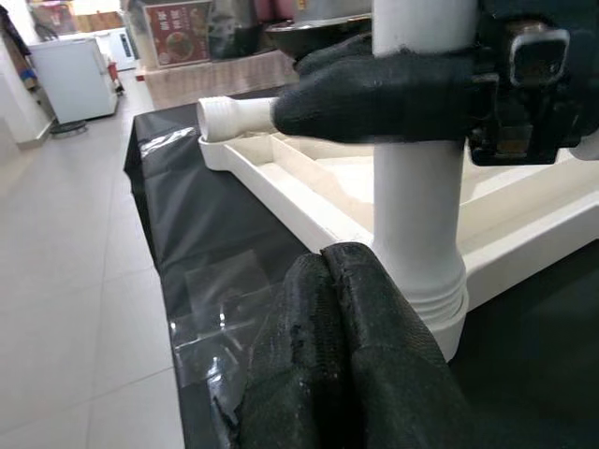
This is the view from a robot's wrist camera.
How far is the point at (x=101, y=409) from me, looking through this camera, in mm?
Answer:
I'd estimate 908 mm.
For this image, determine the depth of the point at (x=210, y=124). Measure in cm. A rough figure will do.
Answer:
40 cm, roughly.
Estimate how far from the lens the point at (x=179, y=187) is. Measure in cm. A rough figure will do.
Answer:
42 cm from the camera.
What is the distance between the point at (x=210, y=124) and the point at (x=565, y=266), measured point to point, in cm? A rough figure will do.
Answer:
approx 34 cm
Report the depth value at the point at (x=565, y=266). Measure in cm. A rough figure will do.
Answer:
The camera is 25 cm from the point at (x=565, y=266).
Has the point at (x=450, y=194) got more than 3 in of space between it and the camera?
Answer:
Yep.
